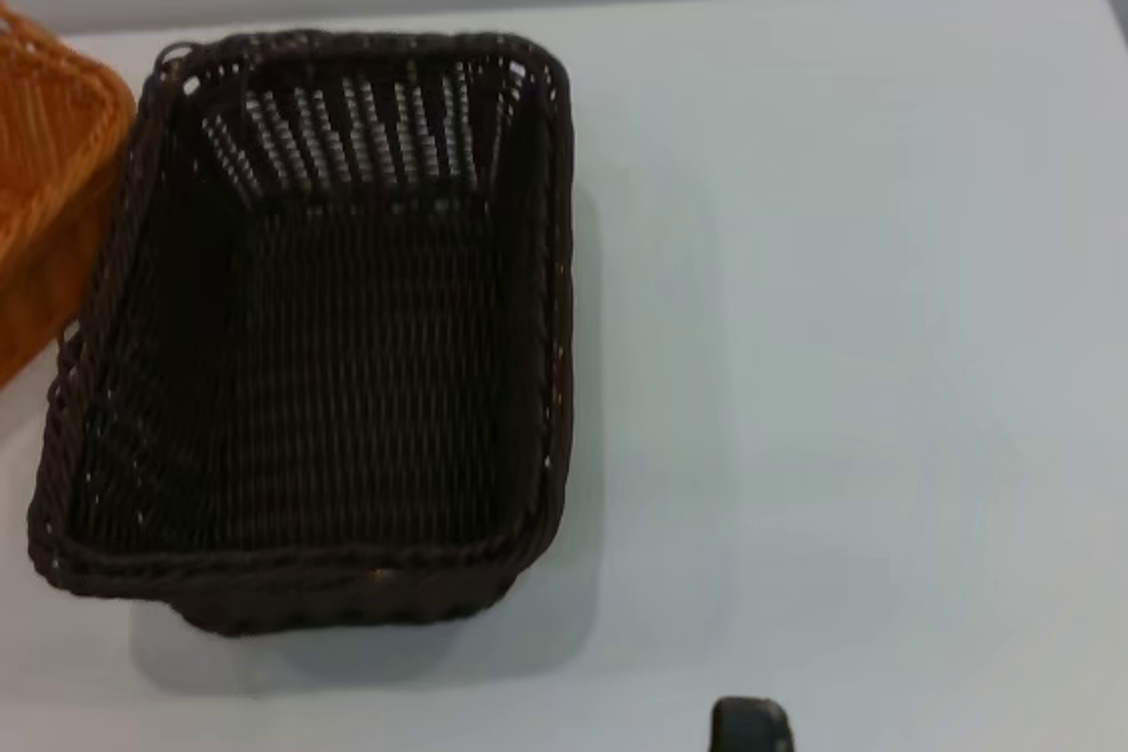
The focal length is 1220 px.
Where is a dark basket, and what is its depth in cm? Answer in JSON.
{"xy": [309, 428], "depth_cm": 57.8}
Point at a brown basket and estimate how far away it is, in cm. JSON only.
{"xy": [65, 103], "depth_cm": 66.1}
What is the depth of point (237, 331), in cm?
60.6
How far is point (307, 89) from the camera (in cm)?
62.1
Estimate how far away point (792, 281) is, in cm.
61.3
